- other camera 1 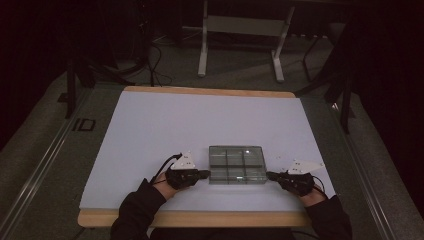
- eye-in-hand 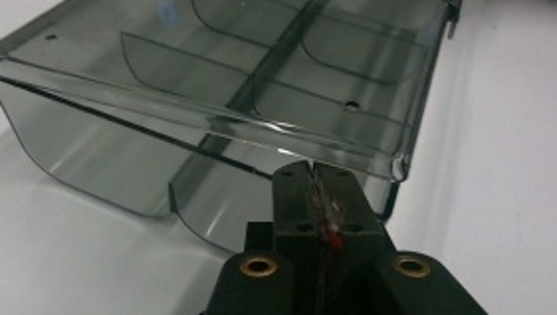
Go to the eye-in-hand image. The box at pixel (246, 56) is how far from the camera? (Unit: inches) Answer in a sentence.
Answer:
I'd estimate 8.7 inches.
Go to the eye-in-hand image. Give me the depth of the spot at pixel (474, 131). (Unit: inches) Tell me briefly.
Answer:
About 7.9 inches.
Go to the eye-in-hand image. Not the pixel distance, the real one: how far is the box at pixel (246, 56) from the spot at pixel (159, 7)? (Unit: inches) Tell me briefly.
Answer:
1.9 inches or so.
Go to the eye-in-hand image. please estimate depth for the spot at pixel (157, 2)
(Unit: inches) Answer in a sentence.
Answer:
It's about 7.7 inches away.
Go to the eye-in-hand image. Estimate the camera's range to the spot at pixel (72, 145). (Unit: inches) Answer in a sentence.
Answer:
The spot at pixel (72, 145) sits about 5.3 inches away.
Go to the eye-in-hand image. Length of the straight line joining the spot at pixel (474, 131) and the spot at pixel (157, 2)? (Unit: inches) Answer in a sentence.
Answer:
I get 6.1 inches.
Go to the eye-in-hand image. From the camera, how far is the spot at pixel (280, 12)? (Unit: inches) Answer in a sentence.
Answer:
The camera is 10.0 inches from the spot at pixel (280, 12).
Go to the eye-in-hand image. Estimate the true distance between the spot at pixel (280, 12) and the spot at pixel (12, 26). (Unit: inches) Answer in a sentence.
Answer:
It comes to 5.6 inches.
